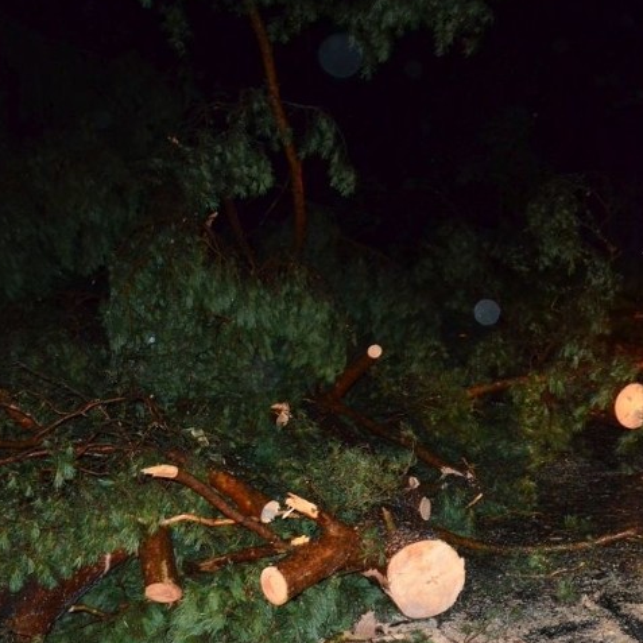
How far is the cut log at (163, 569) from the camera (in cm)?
422.7
